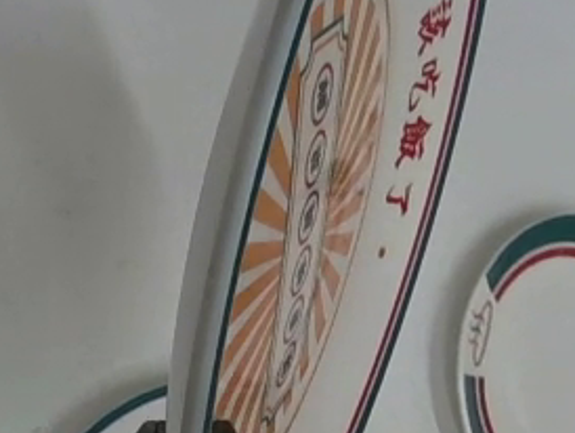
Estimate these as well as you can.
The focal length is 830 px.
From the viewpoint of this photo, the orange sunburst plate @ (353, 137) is 174 mm away.
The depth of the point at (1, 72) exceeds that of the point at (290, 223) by 183 mm.
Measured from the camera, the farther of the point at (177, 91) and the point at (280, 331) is the point at (177, 91).
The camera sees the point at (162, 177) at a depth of 371 mm.
